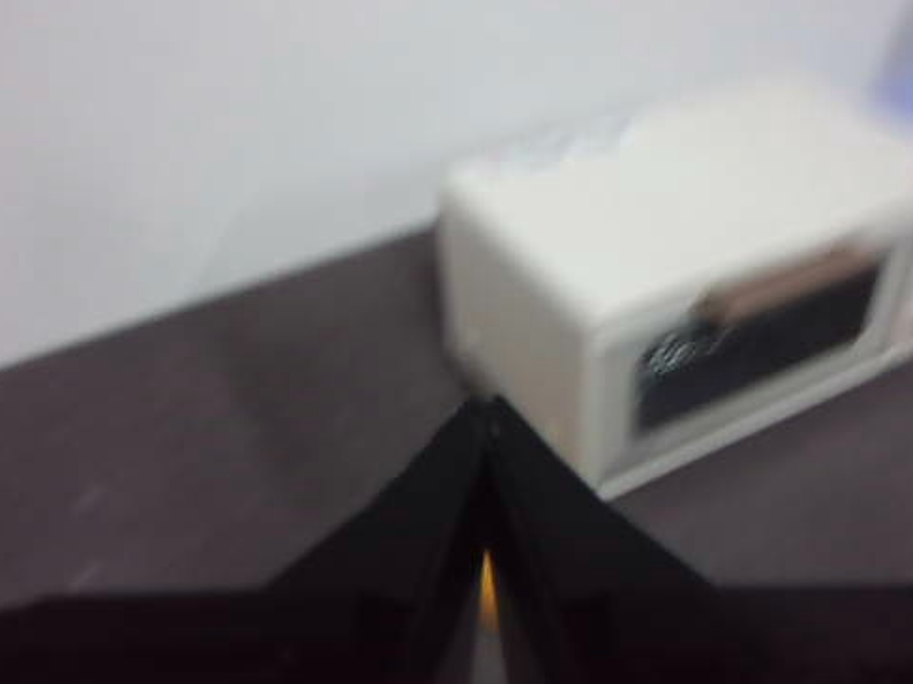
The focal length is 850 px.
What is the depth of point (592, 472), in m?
0.59
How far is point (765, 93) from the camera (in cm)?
75.5
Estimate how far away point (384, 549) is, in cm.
8.6
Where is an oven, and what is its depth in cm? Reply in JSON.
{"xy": [694, 233], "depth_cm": 57.3}
